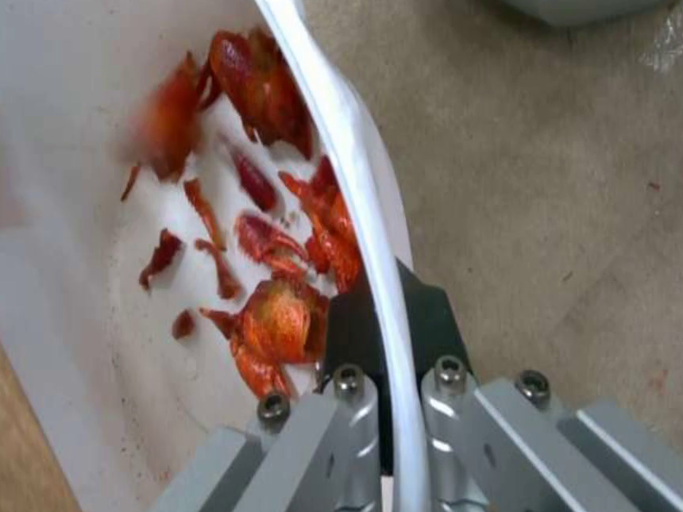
Estimate the distance that separates the spot at <654, 282> and the spot at <477, 11>. (in millimetres) A rough figure will do. -> Approximately 478 mm.
How far is it from the spot at <473, 313> over to the spot at <519, 326> (millimetres)? A rough figure will do. -> That's roughly 82 mm.
Distance between the spot at <570, 169> and the spot at <578, 218> please
(in millimetres) A rough figure will do. -> It comes to 67 mm.
What's the range from the camera to the spot at <473, 313> (millimetres)? A rough figure will do. -> Maybe 745 mm.
What's the distance from my viewpoint to the spot at <654, 282> (millimetres)? A rough figure will do. -> It's 638 mm away.
